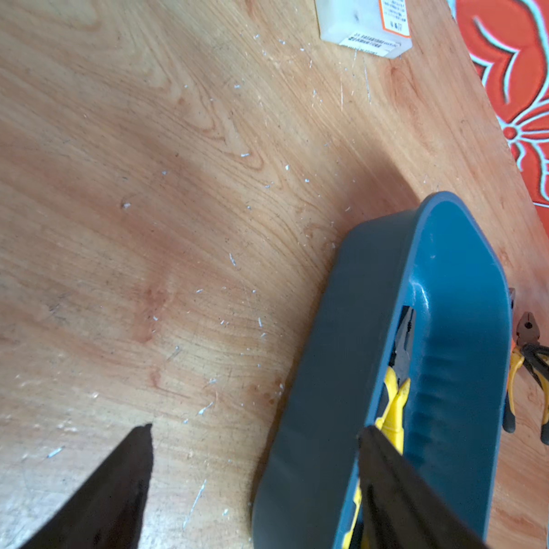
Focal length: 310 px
> Could you tell me how far to the left or right the blue tub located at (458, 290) is from the fingers in inches?
right 7.1
> Distance from the jaw tips to the blue tub along the approach axis in inches? Just the number.
6.5
